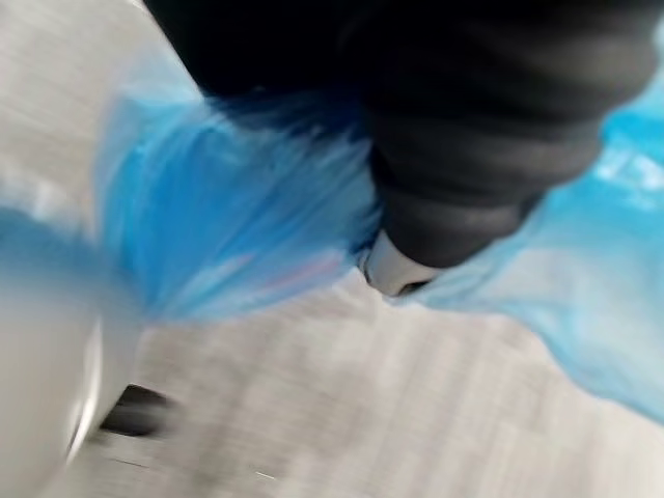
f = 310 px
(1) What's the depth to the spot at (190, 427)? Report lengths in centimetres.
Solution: ~50.3 cm
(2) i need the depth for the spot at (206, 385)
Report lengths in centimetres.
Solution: ~51.7 cm
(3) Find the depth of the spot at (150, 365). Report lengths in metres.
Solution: ~0.480 m
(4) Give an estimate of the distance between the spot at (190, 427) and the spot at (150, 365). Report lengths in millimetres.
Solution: ~121 mm
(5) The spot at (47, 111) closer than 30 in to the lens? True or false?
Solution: True
